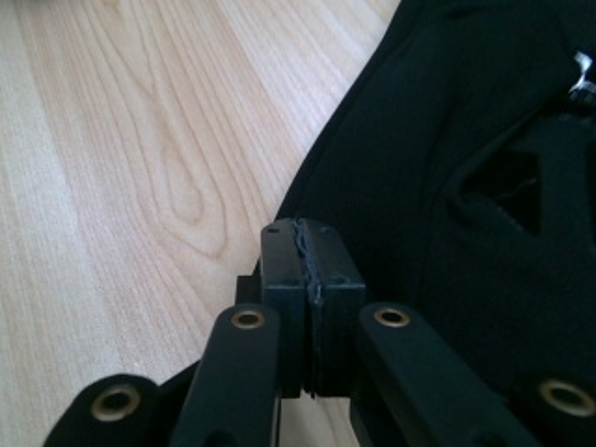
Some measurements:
Input: Find the distance between the spot at pixel [425, 181] and the black glove fabric at [464, 187]. Give it in mm. Digits only.
Output: 10
Input: closer to camera: the black glove fabric at [464, 187] or the spot at pixel [511, 54]?
Output: black glove fabric at [464, 187]
Input: How far would I have to move to get from the spot at pixel [380, 140] to the spot at pixel [460, 244] in a straight line, in mm? Digits only.
Output: 39
Input: Depth to the spot at pixel [380, 66], please. Give it in mm. Digits only.
Output: 148
Input: what is distance of the spot at pixel [86, 67] to the camera
Give it in mm. Digits only.
Output: 148
